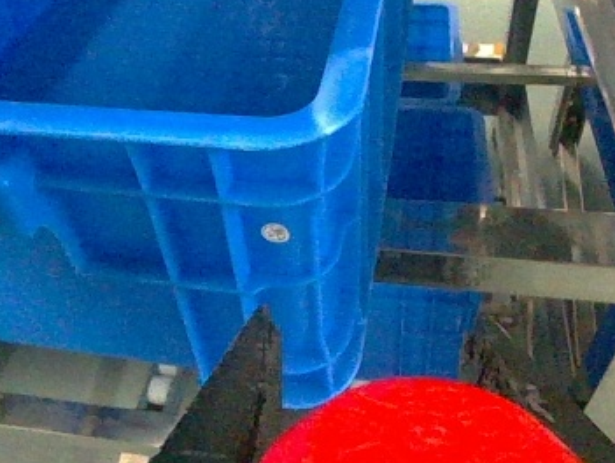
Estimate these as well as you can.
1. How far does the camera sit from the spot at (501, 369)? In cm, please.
About 9.2 centimeters.
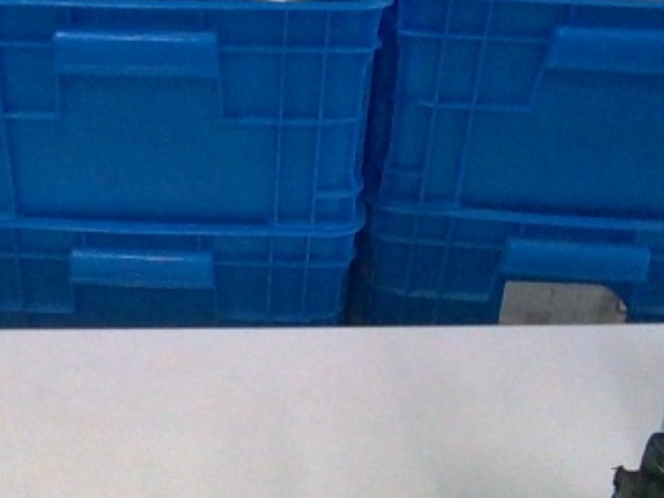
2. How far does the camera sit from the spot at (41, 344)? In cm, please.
About 53.6 centimeters.
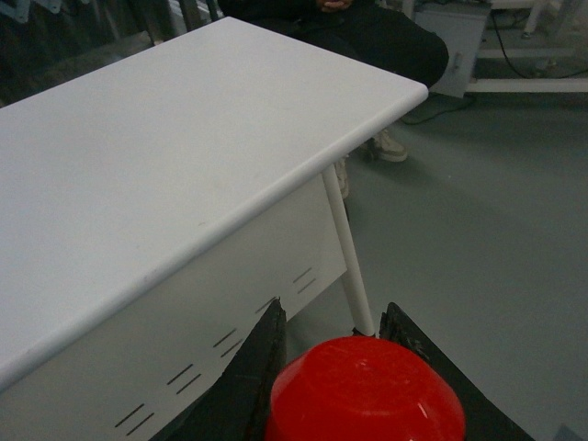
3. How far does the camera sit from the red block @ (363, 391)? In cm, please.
About 6.1 centimeters.
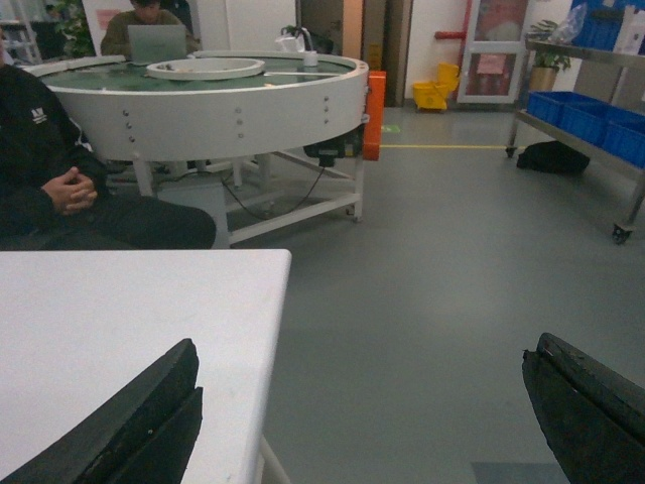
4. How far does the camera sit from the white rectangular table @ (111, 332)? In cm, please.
About 48.3 centimeters.
